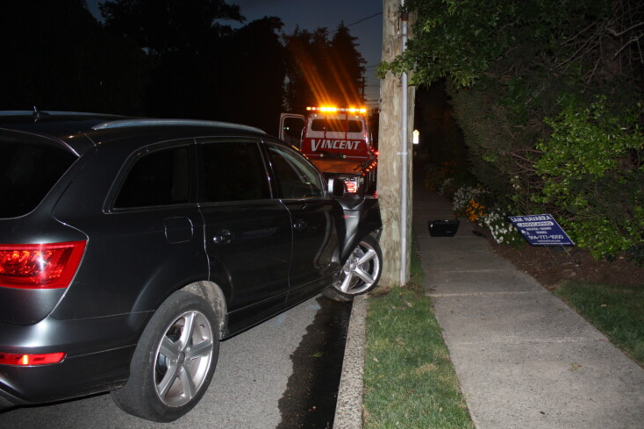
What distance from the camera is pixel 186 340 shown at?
12.6 ft

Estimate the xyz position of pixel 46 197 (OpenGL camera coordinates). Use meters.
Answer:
(-1.45, 0.09, -3.09)

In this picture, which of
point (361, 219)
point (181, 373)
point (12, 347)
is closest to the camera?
point (12, 347)

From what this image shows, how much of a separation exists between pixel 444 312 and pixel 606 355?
5.72ft

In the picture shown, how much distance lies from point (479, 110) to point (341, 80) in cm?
6871

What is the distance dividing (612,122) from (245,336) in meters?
4.68

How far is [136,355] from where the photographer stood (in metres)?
3.45

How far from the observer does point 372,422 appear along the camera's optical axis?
3.85 m

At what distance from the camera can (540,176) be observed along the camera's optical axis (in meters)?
8.05

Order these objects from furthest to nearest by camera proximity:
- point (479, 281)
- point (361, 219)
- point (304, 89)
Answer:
point (304, 89) → point (479, 281) → point (361, 219)

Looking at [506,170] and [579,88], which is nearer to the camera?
[579,88]

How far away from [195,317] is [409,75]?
4.37 m

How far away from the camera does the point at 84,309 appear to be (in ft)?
10.2

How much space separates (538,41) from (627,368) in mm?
3890

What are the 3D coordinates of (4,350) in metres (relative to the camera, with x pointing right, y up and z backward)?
(-1.61, -0.69, -2.98)

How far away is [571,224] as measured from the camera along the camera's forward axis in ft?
24.5

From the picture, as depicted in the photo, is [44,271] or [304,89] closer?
[44,271]

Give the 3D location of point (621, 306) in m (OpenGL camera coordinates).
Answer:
(3.06, -0.94, -5.97)

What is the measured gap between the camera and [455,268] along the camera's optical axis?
8.37 meters

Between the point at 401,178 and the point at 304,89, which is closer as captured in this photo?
the point at 401,178

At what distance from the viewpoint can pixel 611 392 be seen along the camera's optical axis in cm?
414

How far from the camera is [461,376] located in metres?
4.50

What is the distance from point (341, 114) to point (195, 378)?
12.3 m
